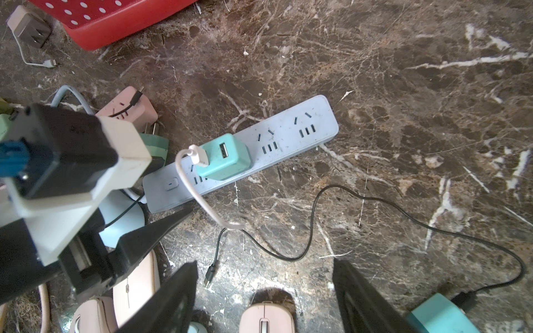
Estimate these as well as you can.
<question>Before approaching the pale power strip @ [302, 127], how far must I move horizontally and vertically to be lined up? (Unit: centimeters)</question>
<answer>The horizontal and vertical correction to target the pale power strip @ [302, 127] is 3.7cm to the right and 3.3cm up.</answer>
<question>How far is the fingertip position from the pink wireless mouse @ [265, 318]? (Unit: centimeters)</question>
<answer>The distance separating the pink wireless mouse @ [265, 318] from the fingertips is 13.4cm.</answer>
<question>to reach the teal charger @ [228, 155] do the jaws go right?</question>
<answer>No.</answer>
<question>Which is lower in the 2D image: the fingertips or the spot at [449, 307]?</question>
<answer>The spot at [449, 307] is lower in the 2D image.</answer>
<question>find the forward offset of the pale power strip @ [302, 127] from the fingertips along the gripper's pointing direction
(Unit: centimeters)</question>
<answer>The gripper's remaining advance to be level with the pale power strip @ [302, 127] is 12.8cm.</answer>
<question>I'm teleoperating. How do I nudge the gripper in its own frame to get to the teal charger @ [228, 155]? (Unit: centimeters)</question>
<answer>The TCP reaches the teal charger @ [228, 155] after a tool-frame translation of 3.2cm to the left, 2.4cm up and 8.1cm forward.</answer>
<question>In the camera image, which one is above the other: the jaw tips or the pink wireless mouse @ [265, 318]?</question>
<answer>The jaw tips appear above the pink wireless mouse @ [265, 318] in the camera image.</answer>
